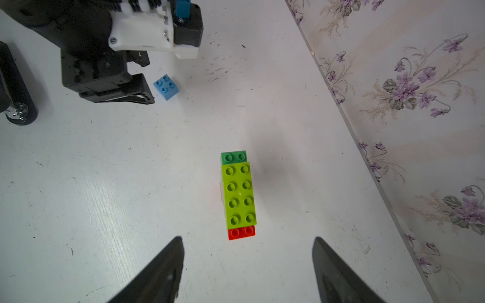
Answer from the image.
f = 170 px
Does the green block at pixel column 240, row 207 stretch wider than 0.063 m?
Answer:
no
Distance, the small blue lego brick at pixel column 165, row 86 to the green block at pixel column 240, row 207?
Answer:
around 27.2 cm
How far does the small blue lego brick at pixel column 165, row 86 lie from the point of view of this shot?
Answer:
around 33.0 cm
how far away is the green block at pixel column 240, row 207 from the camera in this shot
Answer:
around 18.2 cm
